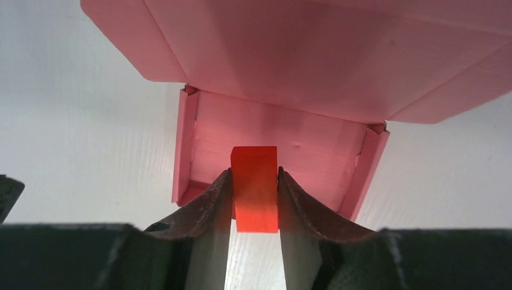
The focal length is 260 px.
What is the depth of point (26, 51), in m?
0.183
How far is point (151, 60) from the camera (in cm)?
12.5
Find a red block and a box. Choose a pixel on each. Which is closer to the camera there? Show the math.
Red block: at (255, 199), depth ≈ 13.9 cm
Box: at (271, 136), depth ≈ 18.4 cm
Compare the depths: 13.9 < 18.4
Closer: red block
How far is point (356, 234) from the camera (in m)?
0.066
